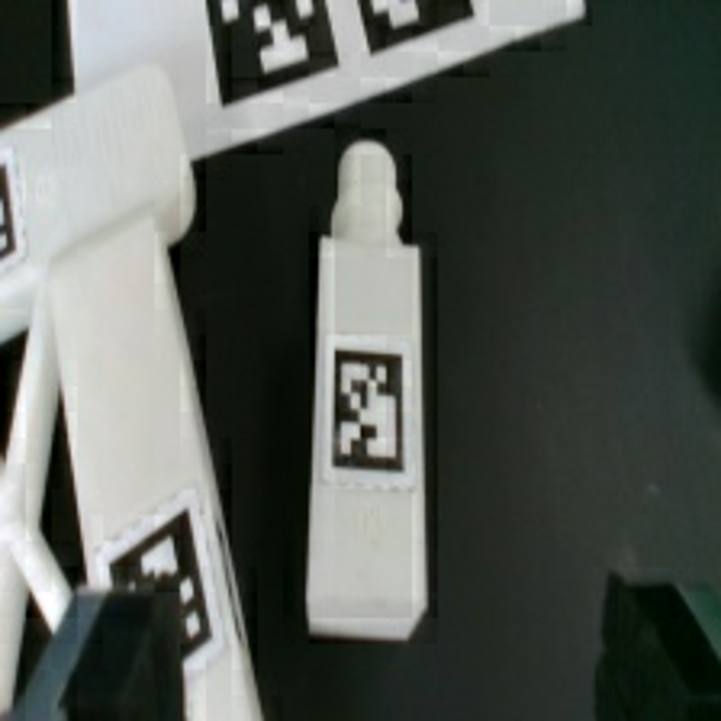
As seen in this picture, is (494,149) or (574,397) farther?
(494,149)

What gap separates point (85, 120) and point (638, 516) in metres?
0.196

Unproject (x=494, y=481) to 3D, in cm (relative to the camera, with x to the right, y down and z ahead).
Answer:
(4.2, 2.4, 16.8)

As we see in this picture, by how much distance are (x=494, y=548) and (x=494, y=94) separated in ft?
0.345

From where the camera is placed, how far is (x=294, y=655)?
0.151m

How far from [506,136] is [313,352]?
0.093m

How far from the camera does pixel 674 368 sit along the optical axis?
0.184 m

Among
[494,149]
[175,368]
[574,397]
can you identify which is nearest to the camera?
[175,368]

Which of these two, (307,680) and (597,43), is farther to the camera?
(597,43)

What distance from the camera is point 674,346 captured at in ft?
0.610

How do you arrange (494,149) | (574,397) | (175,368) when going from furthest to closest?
(494,149) > (574,397) > (175,368)

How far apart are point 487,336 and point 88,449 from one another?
4.97 inches

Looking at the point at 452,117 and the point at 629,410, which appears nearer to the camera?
the point at 629,410

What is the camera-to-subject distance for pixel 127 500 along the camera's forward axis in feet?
0.425

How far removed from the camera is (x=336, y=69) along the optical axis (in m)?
0.204

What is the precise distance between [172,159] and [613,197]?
163 millimetres

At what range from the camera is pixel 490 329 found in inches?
7.15

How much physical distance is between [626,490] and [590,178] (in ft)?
0.235

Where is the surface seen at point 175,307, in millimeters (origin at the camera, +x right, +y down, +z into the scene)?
(-55, -8, 148)

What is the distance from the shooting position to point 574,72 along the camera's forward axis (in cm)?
21.4

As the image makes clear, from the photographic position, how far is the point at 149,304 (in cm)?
14.4

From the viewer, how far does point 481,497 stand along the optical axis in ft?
0.546

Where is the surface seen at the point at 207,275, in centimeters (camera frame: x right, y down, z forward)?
(-5.6, -1.6, 17.9)
